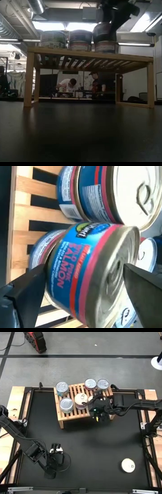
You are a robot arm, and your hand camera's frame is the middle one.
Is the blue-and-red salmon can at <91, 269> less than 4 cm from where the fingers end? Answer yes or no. yes
